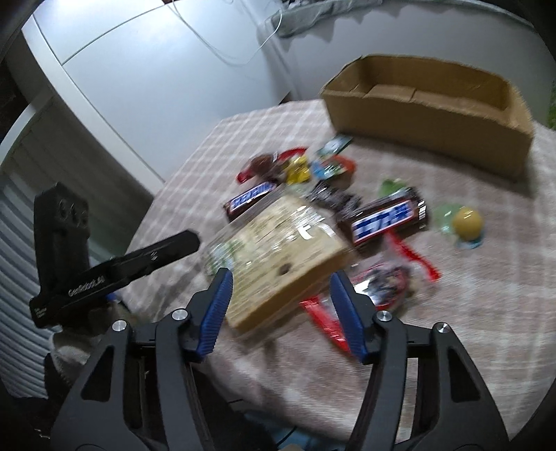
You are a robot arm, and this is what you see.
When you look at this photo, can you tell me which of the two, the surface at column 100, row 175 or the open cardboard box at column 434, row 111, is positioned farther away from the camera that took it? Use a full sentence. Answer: Of the surface at column 100, row 175 and the open cardboard box at column 434, row 111, the more remote from the camera is the surface at column 100, row 175.
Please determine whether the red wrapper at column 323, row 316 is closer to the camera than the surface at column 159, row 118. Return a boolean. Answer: True
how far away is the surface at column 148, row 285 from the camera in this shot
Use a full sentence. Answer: The camera sees the surface at column 148, row 285 at a depth of 25.1 cm.
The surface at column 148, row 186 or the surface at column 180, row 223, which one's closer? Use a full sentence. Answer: Comparing the surface at column 180, row 223 with the surface at column 148, row 186, the nearer to the camera is the surface at column 180, row 223.
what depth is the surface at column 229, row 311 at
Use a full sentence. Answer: In camera coordinates, the surface at column 229, row 311 has a depth of 14.6 cm.
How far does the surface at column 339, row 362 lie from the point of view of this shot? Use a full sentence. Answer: From where the picture was taken, the surface at column 339, row 362 is about 12.1 cm away.
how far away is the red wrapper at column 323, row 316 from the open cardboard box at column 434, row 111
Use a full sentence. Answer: Between the open cardboard box at column 434, row 111 and the red wrapper at column 323, row 316, the distance is 20.2 cm.
